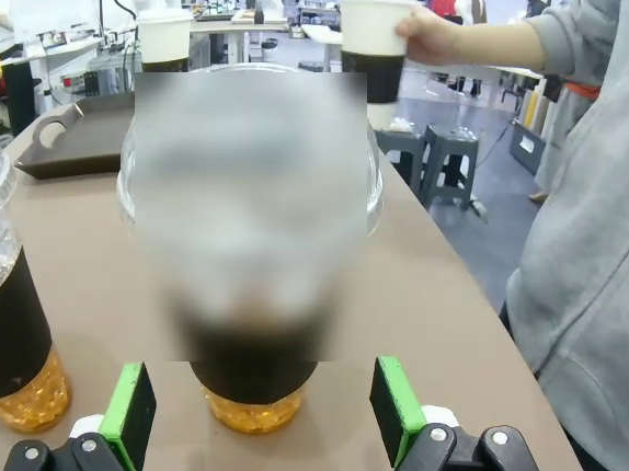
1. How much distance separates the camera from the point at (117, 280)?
28.8 centimetres
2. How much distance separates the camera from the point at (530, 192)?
255.4 centimetres
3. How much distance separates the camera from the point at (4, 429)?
16.8 centimetres
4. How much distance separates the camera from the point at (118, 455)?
8.2 centimetres
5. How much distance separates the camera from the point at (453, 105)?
425.4 centimetres
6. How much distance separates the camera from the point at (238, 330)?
13.0 centimetres
